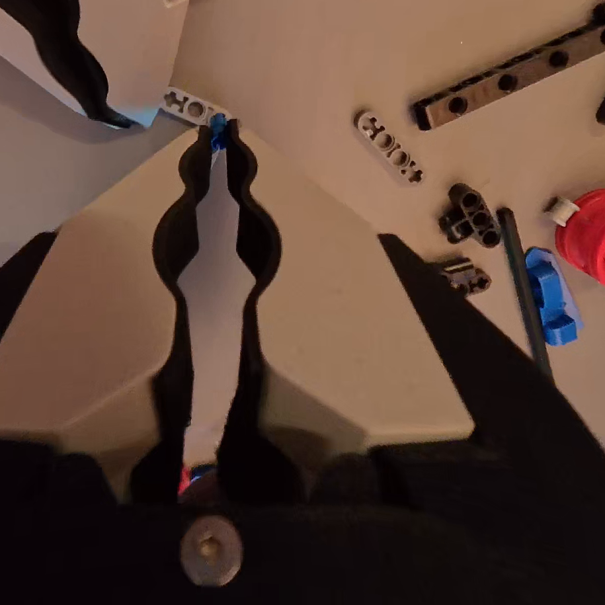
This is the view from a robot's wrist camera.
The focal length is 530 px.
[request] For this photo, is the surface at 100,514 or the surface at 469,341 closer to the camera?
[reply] surface at 100,514
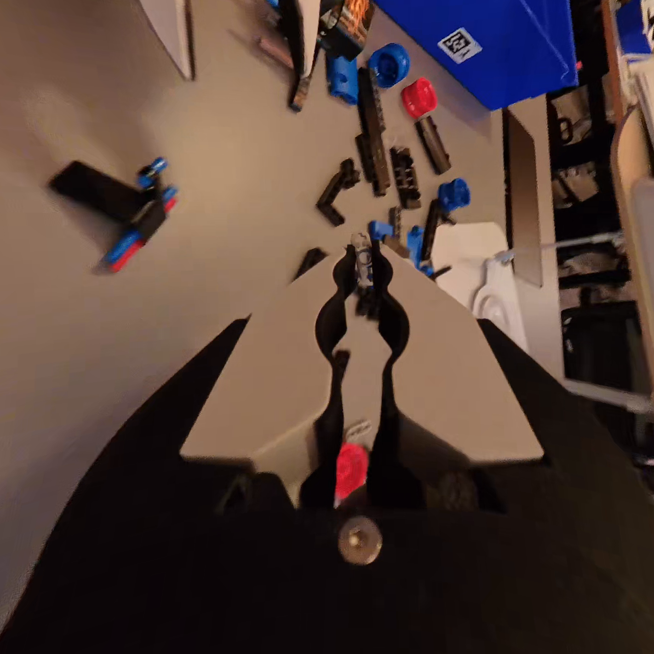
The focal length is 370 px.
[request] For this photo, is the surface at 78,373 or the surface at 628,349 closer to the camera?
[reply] surface at 78,373
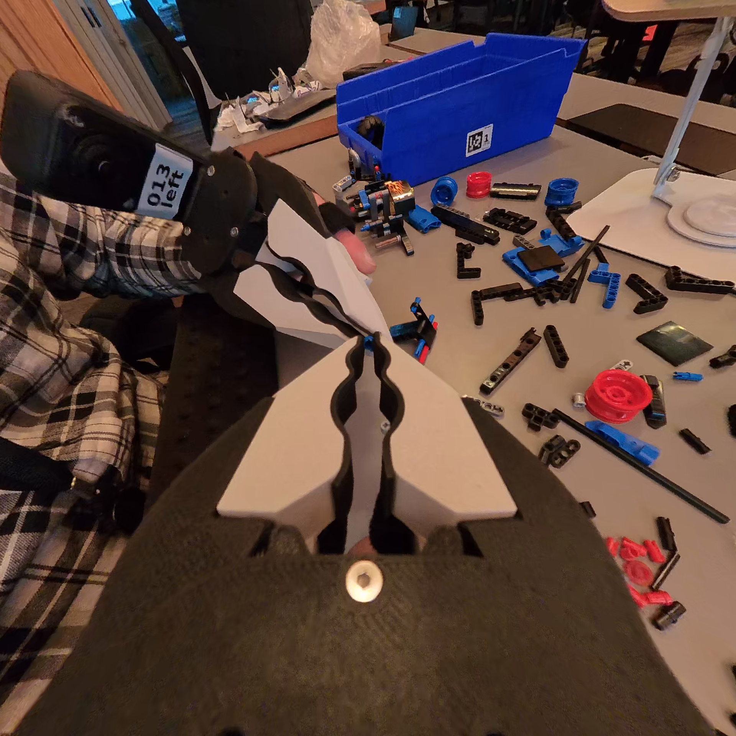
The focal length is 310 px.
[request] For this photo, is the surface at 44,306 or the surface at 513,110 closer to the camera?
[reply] surface at 44,306
